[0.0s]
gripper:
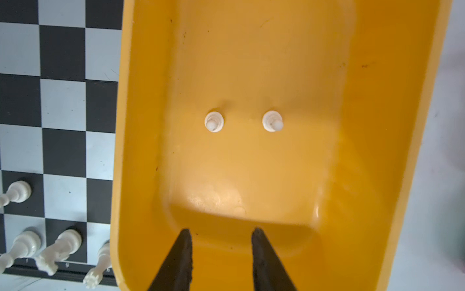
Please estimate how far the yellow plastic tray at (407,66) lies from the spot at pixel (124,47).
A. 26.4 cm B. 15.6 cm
B
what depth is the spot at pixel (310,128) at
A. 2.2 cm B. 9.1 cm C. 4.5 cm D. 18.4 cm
D
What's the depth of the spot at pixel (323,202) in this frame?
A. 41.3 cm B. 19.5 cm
B
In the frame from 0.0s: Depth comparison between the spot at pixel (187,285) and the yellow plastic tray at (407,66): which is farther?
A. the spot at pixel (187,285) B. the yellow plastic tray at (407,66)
B
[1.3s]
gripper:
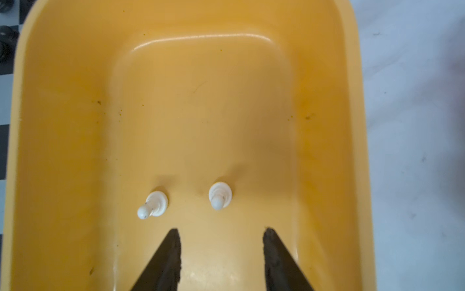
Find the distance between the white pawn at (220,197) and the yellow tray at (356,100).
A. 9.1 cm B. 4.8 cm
A
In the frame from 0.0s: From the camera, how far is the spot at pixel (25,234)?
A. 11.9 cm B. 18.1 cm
B
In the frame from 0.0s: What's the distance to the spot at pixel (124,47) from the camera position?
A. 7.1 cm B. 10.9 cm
B
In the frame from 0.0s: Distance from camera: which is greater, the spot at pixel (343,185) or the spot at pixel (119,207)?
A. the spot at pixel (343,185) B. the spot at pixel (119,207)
A
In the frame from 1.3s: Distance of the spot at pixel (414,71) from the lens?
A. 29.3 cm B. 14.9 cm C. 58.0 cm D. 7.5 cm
B
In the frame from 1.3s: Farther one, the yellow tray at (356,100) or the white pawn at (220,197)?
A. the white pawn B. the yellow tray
A
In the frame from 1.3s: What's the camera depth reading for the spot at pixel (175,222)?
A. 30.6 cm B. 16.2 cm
B
